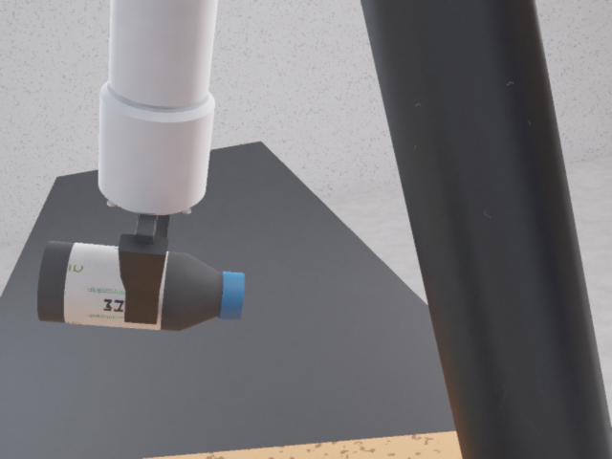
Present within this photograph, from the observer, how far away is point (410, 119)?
0.671ft

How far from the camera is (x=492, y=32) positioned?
0.192 m

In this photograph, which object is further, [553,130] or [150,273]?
[150,273]

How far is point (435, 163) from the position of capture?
203 millimetres

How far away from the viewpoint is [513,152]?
0.198 meters

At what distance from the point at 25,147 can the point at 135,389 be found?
121.79 inches

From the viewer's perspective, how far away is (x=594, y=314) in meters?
2.139

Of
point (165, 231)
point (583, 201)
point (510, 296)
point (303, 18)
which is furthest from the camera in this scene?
point (303, 18)

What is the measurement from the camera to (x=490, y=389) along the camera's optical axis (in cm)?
21.4

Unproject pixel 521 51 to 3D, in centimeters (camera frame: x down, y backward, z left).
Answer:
(-4.9, -19.6, -5.9)

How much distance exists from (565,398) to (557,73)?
3640 mm

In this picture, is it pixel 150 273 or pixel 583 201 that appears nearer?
pixel 150 273

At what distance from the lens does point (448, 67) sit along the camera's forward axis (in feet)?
0.636

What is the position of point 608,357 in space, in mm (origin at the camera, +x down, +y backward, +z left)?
(337, -1904, -800)

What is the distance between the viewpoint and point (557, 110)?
142.38 inches

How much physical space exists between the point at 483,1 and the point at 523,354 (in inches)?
3.90

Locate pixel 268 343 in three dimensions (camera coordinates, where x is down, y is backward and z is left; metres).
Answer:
(0.119, -0.753, 0.039)

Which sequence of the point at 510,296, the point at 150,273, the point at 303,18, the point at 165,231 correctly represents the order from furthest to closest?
the point at 303,18
the point at 165,231
the point at 150,273
the point at 510,296

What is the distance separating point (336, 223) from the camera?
1106 mm

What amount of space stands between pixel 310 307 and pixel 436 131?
25.08 inches

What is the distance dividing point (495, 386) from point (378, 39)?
10.7cm

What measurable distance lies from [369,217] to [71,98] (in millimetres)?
1531

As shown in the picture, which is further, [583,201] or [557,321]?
[583,201]
